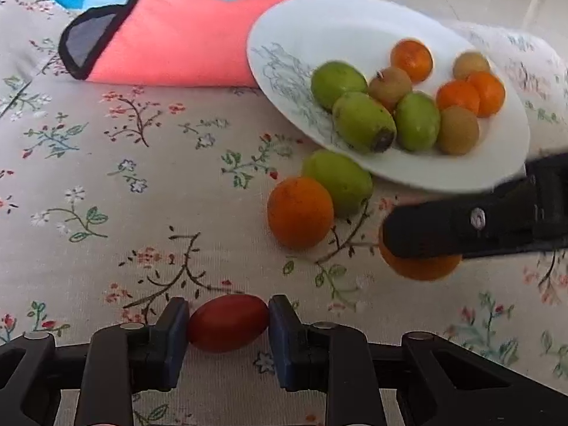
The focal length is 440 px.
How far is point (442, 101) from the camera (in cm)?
25.0
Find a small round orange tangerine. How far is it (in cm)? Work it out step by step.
Location: (301, 215)
Edge pixels: (294, 177), (306, 249)
Apparent span = √((306 - 294)² + (249 - 177)²) = 73 px
Real span ≈ 3.1 cm
Distance from the camera = focal length · real span / apparent span = 440 · 3.1 / 73 = 18.7 cm
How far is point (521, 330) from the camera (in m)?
0.171
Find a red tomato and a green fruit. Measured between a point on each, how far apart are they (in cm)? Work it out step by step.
Red tomato: at (229, 322), depth ≈ 13.7 cm
Green fruit: at (337, 173), depth ≈ 19.8 cm
Difference across the image ≈ 7.1 cm
Depth difference = 19.8 - 13.7 = 6.1 cm
Total distance = √(difference across the image² + depth difference²) = √(7.1² + 6.1²) = 9.4 cm
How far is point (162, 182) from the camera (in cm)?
22.2
